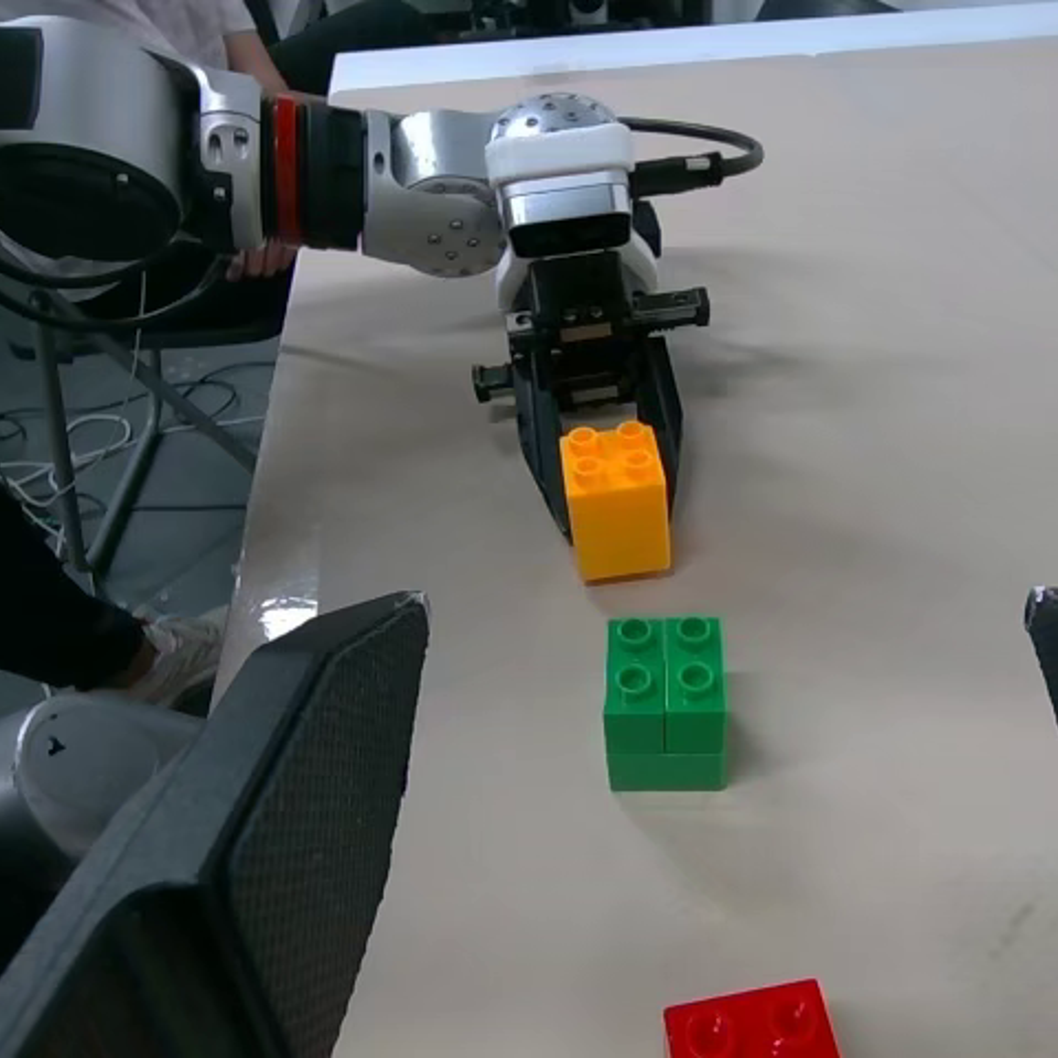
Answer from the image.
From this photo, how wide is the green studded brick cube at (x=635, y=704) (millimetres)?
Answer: 14 millimetres
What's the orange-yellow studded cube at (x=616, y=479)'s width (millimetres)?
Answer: 29 millimetres
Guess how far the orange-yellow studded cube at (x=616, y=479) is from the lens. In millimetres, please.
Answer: 270 millimetres
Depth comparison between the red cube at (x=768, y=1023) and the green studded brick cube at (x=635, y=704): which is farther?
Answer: the green studded brick cube
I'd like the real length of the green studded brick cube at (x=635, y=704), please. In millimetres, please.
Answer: 35 millimetres
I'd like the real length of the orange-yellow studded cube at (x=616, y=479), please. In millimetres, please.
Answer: 47 millimetres
